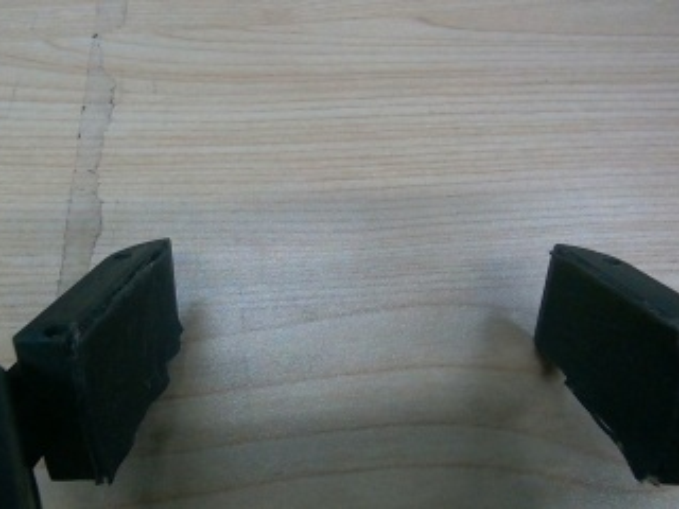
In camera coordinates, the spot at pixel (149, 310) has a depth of 8.6cm.
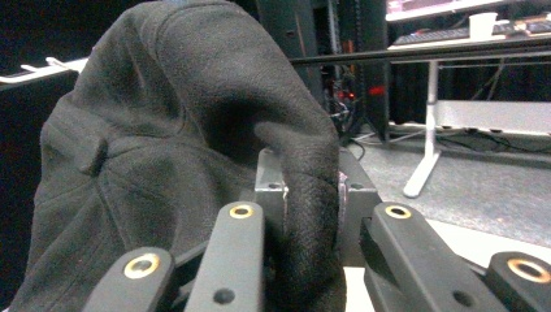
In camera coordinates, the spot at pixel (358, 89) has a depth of 226.2cm.
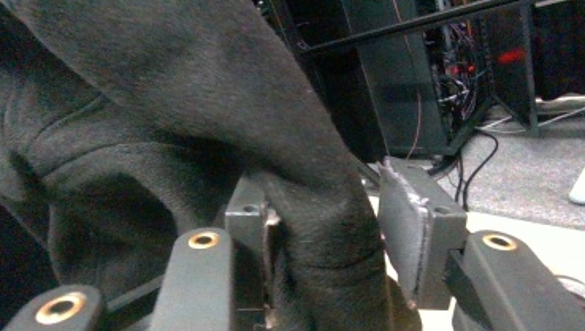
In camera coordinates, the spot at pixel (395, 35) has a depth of 118.8cm.
